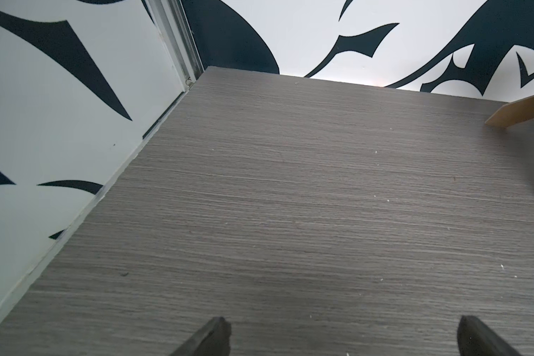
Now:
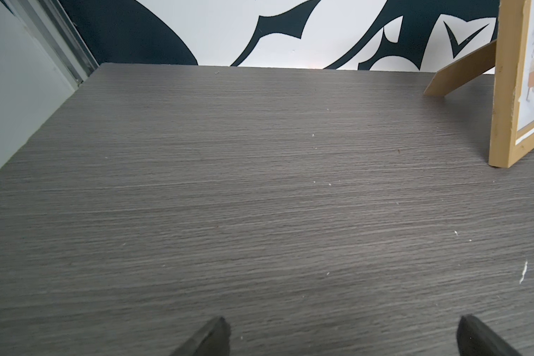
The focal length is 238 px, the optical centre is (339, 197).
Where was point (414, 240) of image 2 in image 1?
[461, 266]
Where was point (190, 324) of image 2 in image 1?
[273, 296]
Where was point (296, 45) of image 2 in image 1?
[367, 63]
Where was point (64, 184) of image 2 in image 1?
[184, 167]
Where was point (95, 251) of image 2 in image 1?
[206, 225]
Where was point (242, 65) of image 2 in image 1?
[316, 77]
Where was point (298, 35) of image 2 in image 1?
[370, 54]
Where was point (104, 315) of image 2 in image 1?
[214, 275]
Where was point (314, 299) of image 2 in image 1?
[369, 299]
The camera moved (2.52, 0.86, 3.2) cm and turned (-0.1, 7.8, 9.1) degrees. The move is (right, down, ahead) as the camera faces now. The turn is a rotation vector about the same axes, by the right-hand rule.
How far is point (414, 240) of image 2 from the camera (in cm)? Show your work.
Match in image 1: (461, 266)
Lens distortion: small
With the camera's turn undone = (461, 266) rotated by (0.1, -7.8, -9.1) degrees = (431, 245)
Shift in x = 431 − 414 = 17 px
Pixels from centre = 431 − 339 = 92 px
Depth = (focal length × move right − pixels from centre × move ahead) ÷ shift = (238 × 2.52 − 92 × 3.2) ÷ 17 = (599.76 − 294.4) ÷ 17 = 305.36 ÷ 17 = 18.0 cm
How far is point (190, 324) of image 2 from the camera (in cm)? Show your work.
Match in image 1: (273, 296)
Lens distortion: small, but non-square pixels can throw off triangulation
Depth ≈ 13.7 cm
